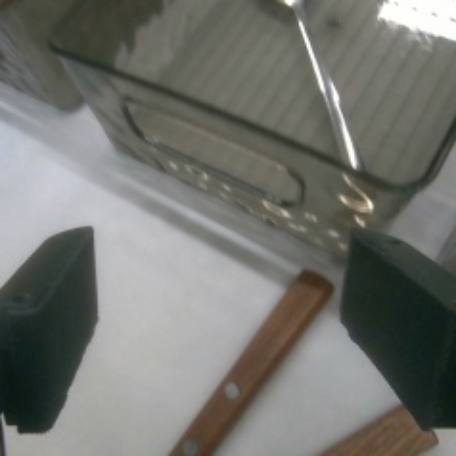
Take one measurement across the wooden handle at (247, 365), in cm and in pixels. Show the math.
Physical size ≈ 1.3 cm
Edge pixels: (238, 358), (265, 379)
Size in the image = √((265 − 238)² + (379 − 358)²) = 34 px
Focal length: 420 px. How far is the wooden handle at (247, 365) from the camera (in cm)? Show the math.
Distance from the camera = focal length × physical size ÷ size in the image = 420 × 1.3 ÷ 34 = 16.1 cm
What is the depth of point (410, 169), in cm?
20.0
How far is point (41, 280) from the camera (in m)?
0.074
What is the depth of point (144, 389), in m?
0.185
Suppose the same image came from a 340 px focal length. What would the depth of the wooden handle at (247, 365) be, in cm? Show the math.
Distance from the camera = focal length × physical size ÷ size in the image = 340 × 1.3 ÷ 34 = 13.0 cm
